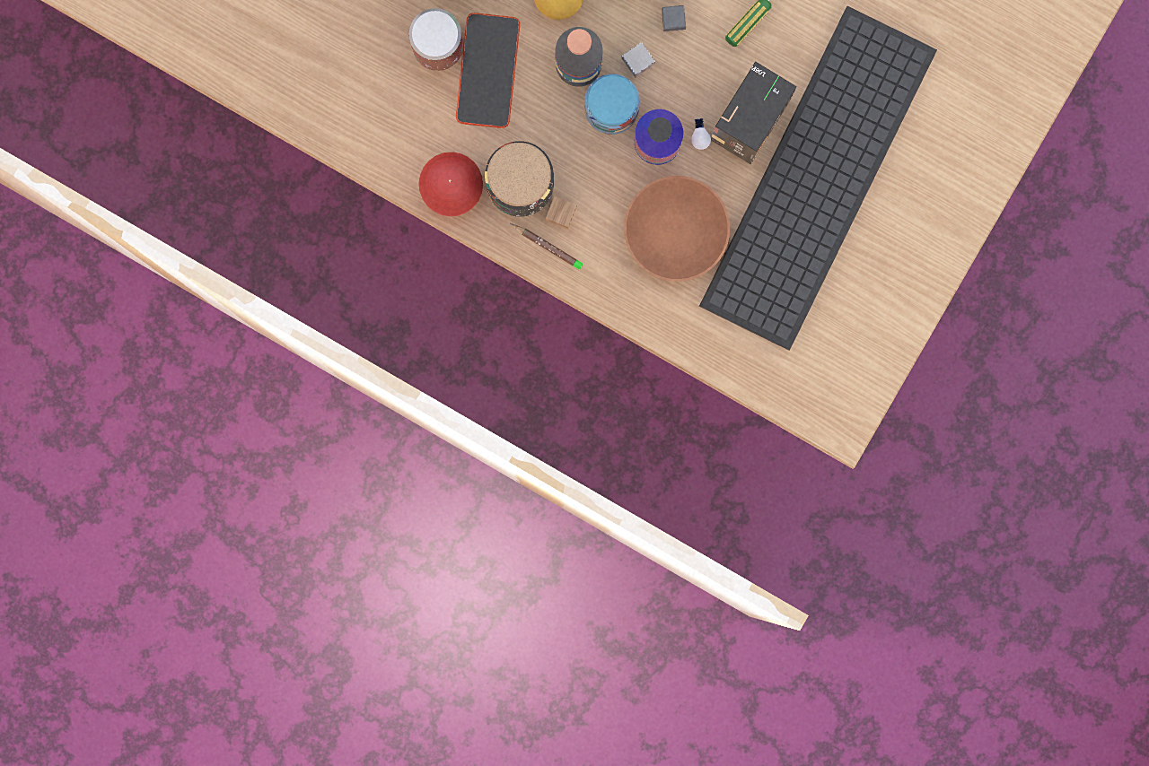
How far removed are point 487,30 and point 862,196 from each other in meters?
0.530

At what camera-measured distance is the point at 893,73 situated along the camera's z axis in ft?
17.492

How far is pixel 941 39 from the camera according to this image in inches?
210.66

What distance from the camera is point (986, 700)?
19.763ft

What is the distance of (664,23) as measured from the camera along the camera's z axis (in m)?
5.322

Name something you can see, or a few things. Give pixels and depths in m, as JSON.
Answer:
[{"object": "block", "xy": [673, 18], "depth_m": 5.322}, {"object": "box", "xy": [753, 112], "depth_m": 5.178}]

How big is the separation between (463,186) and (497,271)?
0.788m

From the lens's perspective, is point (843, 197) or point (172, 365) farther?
point (172, 365)

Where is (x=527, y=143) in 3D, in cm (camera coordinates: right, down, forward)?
(-6.0, -30.4, 523.1)

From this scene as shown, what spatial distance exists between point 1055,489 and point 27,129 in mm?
1594

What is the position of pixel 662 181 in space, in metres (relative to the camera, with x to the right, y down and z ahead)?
(0.112, -0.259, 5.306)

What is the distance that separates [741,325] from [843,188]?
0.220m

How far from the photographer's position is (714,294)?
17.449ft

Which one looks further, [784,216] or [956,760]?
[956,760]

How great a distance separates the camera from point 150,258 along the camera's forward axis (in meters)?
5.023

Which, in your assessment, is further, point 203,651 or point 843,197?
point 203,651

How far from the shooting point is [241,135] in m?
6.057

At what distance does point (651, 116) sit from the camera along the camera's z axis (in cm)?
522.8
